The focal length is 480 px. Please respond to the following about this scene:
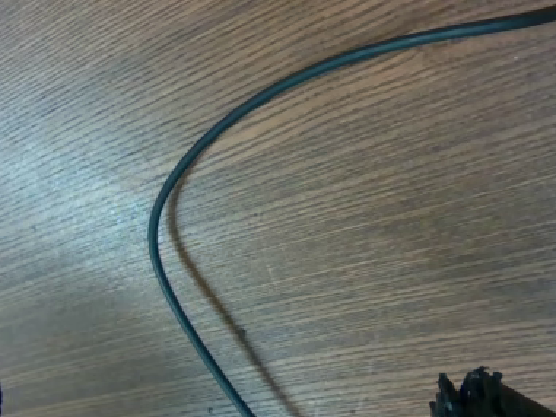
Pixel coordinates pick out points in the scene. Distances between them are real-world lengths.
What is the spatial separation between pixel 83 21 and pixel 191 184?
8.5cm

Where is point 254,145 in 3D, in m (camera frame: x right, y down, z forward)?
(-0.010, -0.025, 0.187)

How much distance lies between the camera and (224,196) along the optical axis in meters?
0.193

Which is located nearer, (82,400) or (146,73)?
(146,73)

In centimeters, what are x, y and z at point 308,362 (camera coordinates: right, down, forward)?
(1.2, 6.3, 19.5)

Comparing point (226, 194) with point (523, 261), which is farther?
point (226, 194)

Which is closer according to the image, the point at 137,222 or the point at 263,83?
the point at 263,83

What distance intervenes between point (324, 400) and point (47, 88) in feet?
0.598

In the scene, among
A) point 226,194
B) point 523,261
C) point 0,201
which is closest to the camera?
point 523,261

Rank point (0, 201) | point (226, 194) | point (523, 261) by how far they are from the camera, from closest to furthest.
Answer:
1. point (523, 261)
2. point (226, 194)
3. point (0, 201)

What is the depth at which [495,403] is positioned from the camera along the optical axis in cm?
8.5

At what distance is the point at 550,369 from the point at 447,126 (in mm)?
93

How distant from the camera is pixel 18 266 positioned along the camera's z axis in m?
0.224

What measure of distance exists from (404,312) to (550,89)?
0.090 m

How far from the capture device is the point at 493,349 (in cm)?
17.7

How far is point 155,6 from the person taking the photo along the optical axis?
0.189 metres

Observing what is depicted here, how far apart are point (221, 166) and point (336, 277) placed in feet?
0.208

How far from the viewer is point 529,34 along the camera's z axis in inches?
6.36

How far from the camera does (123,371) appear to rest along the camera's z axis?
0.711 feet

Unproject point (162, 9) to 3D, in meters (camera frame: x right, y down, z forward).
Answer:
(-0.047, -0.080, 0.188)

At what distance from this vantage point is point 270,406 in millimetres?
201

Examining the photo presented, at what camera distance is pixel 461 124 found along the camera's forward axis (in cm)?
17.0

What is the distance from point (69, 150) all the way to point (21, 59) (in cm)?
4.8
